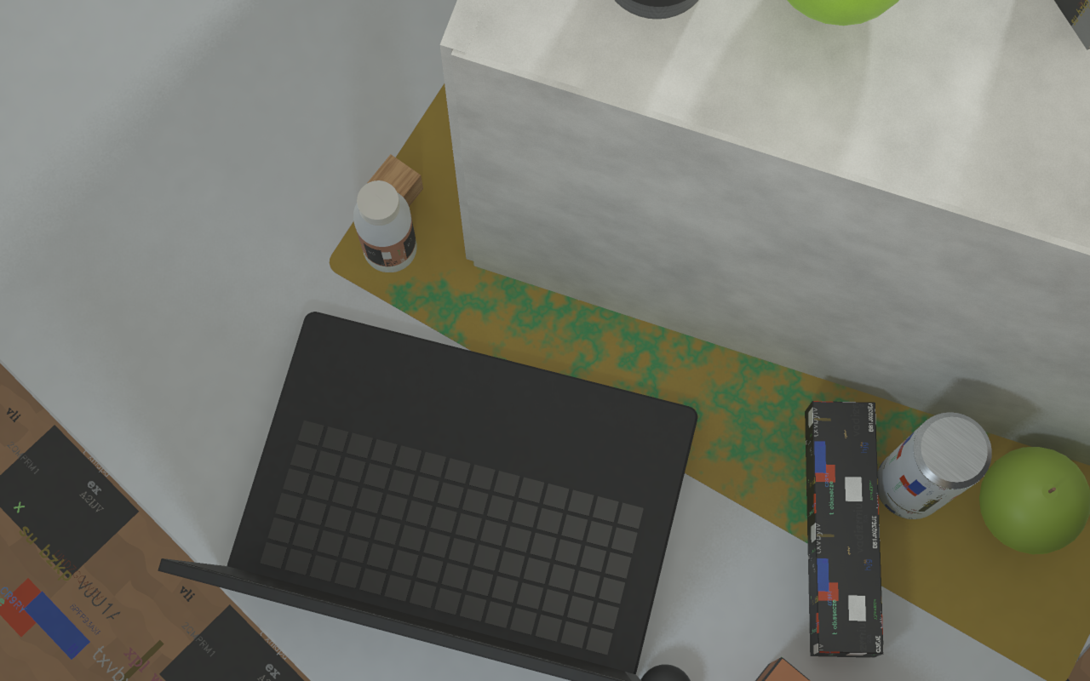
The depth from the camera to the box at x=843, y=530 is 46.5 inches.
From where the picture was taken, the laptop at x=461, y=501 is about 47.5 inches away.
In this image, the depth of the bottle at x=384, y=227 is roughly 46.6 inches.
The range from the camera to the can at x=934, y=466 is 43.0 inches.
